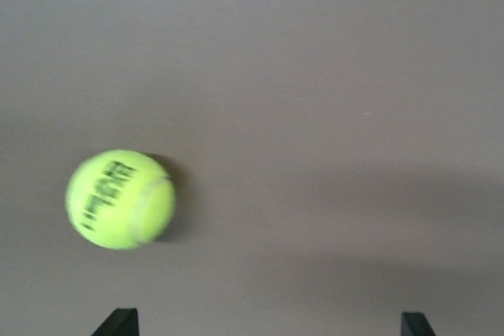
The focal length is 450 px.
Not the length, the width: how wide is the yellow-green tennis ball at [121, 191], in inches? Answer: About 2.7 in
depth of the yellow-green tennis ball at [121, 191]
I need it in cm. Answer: About 27.7 cm
